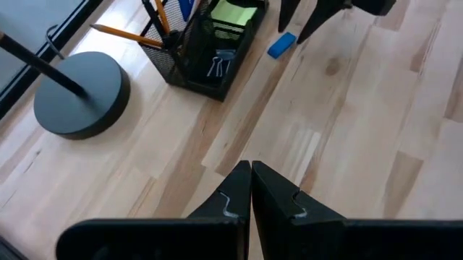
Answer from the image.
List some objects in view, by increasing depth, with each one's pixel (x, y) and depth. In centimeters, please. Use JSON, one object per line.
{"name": "orange pencil", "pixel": [102, 28], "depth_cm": 24.7}
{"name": "black mesh desk organizer", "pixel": [186, 64], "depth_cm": 33.9}
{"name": "black lamp", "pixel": [86, 93], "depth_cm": 37.2}
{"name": "blue eraser", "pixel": [288, 39], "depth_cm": 38.0}
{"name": "yellow sticky note pad", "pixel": [224, 11], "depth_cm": 42.3}

